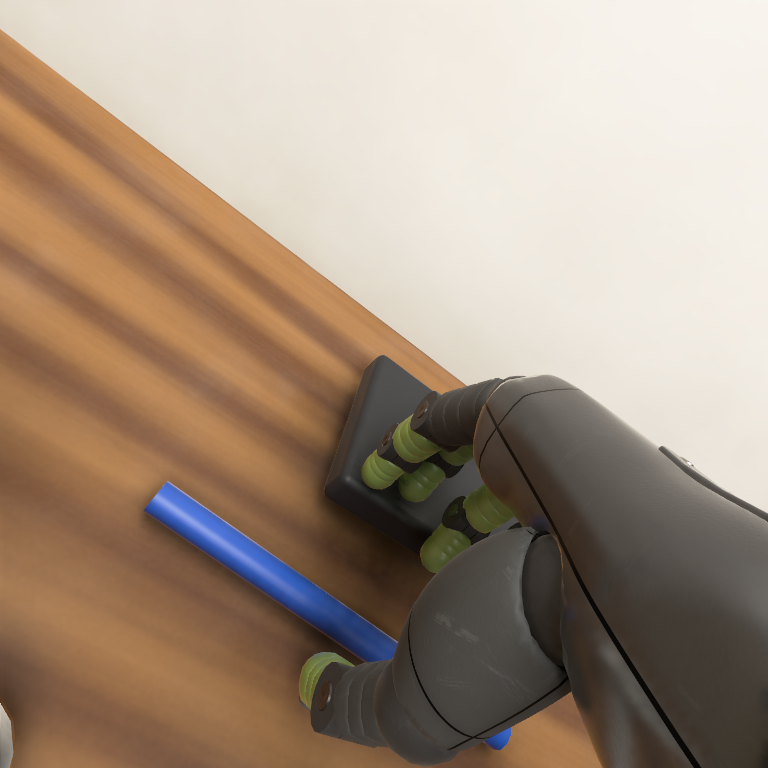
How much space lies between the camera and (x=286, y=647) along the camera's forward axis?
0.610 ft

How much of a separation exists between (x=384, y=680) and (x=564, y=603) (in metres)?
0.054

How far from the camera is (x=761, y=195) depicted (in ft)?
1.352

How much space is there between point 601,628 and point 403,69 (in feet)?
1.384

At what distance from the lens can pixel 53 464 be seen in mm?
174

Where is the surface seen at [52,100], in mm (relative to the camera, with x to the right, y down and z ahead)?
(-169, -144, 277)

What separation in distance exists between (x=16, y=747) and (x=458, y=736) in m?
0.107

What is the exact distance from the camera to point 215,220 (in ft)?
0.997

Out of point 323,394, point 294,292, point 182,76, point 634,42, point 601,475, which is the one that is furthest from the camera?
point 182,76

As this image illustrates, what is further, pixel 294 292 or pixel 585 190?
pixel 585 190

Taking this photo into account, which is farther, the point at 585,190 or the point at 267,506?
the point at 585,190

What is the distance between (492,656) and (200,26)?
471 millimetres

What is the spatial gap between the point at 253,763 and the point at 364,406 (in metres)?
0.137

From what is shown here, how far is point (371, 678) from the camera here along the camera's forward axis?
127mm

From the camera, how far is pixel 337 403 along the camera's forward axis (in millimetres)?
277

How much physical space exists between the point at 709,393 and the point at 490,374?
8.14 inches

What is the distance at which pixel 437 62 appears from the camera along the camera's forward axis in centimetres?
39.6

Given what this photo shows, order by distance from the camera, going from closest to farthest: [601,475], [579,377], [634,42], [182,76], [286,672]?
[601,475] → [286,672] → [634,42] → [182,76] → [579,377]

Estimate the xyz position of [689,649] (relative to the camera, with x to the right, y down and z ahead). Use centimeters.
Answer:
(3.7, 3.2, 6.6)

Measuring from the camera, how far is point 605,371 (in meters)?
0.527

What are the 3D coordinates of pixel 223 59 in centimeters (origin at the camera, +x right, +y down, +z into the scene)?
(-12.3, -24.9, 41.9)

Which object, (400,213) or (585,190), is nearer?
(585,190)

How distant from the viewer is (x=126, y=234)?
0.834 ft
